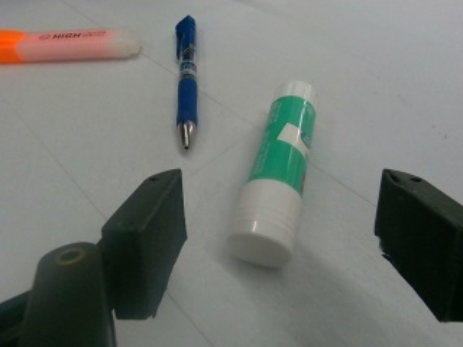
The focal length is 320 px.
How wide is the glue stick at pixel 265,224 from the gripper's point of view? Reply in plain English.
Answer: A gripper closing on the glue stick at pixel 265,224 needs an opening of about 0.023 m.
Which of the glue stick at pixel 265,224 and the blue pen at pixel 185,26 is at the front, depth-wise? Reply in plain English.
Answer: Between the glue stick at pixel 265,224 and the blue pen at pixel 185,26, the one closer to the camera is the glue stick.
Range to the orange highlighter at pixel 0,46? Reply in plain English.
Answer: The photo places the orange highlighter at pixel 0,46 at a depth of 0.213 m.
